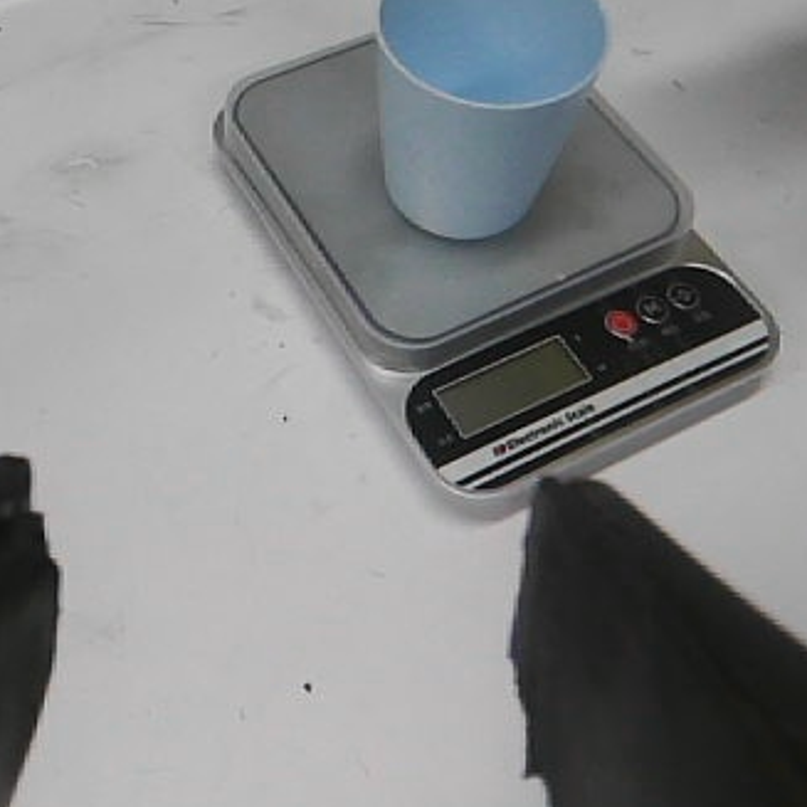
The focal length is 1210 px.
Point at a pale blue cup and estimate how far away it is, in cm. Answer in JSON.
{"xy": [489, 33], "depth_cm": 42.8}
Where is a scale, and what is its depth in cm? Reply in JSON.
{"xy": [561, 341], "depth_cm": 43.4}
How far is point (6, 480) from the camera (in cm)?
11.2
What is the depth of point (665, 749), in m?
0.090
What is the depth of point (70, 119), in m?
0.524
